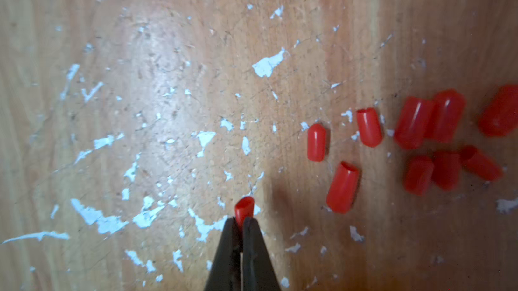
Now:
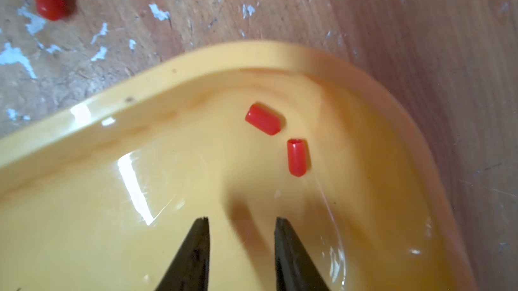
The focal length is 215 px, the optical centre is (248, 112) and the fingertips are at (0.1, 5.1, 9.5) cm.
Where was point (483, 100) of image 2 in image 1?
out of view
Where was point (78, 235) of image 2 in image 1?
out of view
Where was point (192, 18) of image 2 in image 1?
[383, 248]
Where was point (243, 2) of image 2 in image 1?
[436, 251]
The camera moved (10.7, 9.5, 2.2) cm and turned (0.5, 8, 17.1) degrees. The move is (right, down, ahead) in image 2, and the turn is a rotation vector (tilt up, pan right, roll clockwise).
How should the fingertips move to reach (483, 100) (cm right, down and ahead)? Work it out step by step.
Match in image 1: out of view, so can't triangulate
Depth ≈ 12.5 cm
Right of the camera = (x - centre x) × depth / focal length = (483 - 248) × 12.5 / 215 = 13.7 cm
Down from the camera = (y - centre y) × depth / focal length = (100 - 112) × 12.5 / 215 = -0.7 cm
Offset = (right, down, depth) - fingertips = (13.7, -0.7, 12.5) - (0.1, 5.1, 9.5) = (13.6, -5.8, 3.0) cm
Is that point where the fingertips would close? no
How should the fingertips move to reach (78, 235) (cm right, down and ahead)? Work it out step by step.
Match in image 1: out of view, so can't triangulate
Depth ≈ 11.6 cm
Right of the camera ≈ -9.2 cm
Down from the camera ≈ 6.2 cm
Offset = (right, down, depth) - fingertips = (-9.2, 6.2, 11.6) - (0.1, 5.1, 9.5) = (-9.3, 1.1, 2.1) cm
Is that point where the fingertips would close? no
